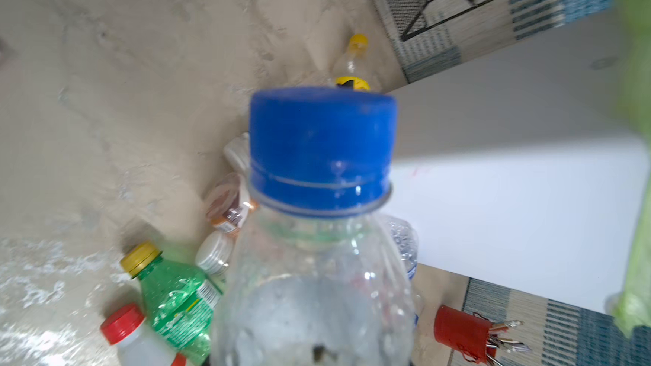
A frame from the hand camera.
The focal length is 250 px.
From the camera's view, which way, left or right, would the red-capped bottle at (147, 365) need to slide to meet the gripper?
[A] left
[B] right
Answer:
[B] right
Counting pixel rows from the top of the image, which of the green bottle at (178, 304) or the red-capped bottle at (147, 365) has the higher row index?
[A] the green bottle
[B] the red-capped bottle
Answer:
[B] the red-capped bottle
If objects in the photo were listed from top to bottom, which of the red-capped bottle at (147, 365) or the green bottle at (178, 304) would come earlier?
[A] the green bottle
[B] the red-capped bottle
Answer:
[A] the green bottle
